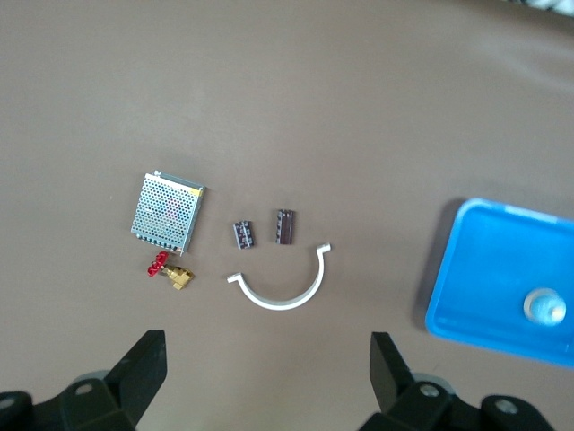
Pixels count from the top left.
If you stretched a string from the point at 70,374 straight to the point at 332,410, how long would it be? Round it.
roughly 53 cm
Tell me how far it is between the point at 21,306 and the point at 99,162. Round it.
roughly 32 cm
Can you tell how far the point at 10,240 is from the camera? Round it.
roughly 66 cm
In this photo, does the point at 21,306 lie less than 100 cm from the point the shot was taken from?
yes
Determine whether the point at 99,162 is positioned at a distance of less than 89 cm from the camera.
yes
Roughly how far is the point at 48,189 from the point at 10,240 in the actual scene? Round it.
roughly 13 cm
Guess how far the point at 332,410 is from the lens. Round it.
roughly 69 cm
